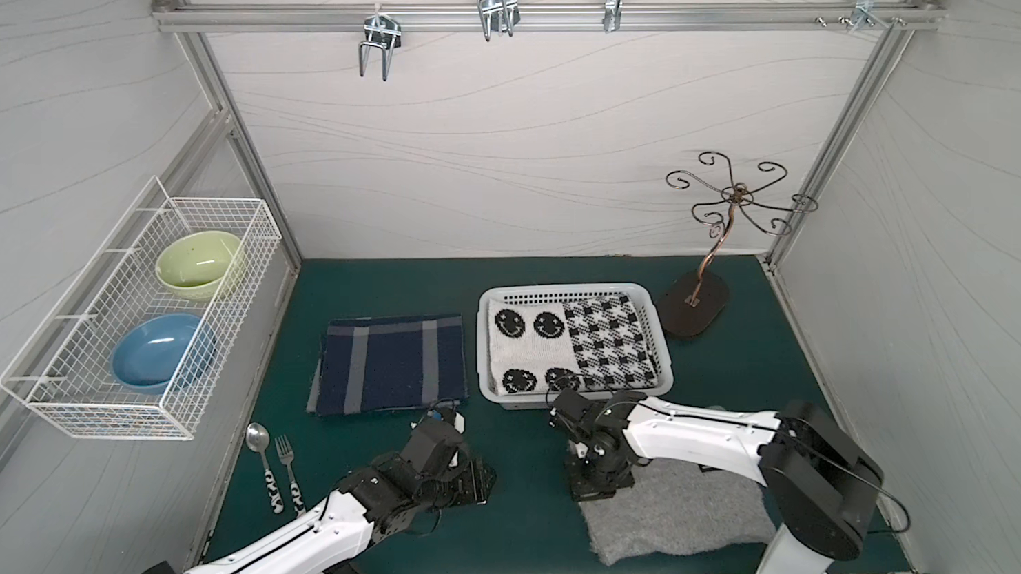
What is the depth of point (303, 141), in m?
1.008
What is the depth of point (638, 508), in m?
0.821
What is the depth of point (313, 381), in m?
1.001
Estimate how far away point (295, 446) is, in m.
0.917
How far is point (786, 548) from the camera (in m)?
0.550
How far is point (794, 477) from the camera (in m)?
0.464
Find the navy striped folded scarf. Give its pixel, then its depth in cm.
(364, 364), 101.3 cm
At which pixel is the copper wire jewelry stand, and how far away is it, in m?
(692, 304), 1.124 m
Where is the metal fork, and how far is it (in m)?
(284, 451), 0.919 m
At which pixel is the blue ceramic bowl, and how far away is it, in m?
(156, 353), 0.669 m
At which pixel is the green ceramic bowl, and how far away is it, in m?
(194, 265), 0.746 m
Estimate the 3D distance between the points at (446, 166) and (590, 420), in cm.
63.2
